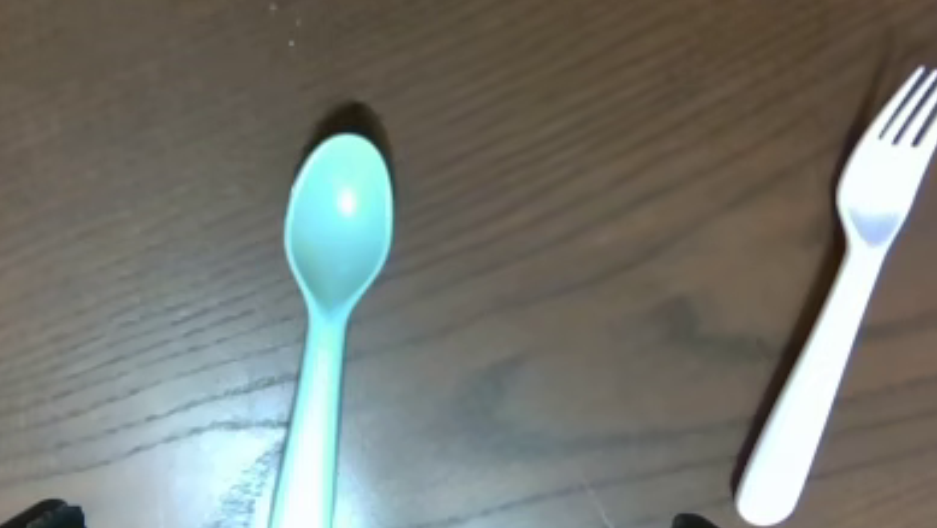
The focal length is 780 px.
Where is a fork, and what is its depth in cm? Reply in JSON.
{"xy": [887, 165], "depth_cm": 24.3}
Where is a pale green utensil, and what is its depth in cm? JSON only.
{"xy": [340, 191], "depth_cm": 23.5}
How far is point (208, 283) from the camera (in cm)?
25.2
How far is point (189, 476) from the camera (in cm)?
27.0
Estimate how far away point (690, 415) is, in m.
0.270
